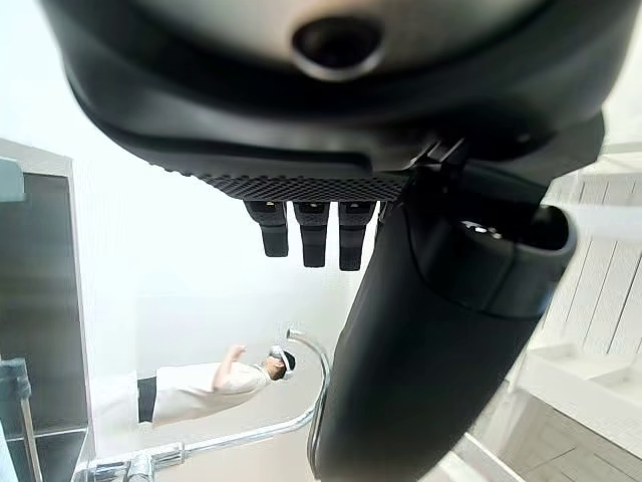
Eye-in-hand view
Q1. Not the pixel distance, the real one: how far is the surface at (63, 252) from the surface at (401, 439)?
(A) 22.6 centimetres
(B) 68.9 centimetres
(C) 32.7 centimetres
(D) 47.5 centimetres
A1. D

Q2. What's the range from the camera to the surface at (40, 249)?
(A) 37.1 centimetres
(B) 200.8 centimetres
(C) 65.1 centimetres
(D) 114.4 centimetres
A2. A

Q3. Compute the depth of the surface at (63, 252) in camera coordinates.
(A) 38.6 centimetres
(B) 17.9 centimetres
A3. A

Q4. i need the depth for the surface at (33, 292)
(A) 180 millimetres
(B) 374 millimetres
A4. B

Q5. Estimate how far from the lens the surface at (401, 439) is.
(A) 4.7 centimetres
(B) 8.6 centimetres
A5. B

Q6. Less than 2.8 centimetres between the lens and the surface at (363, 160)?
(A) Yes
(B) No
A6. B

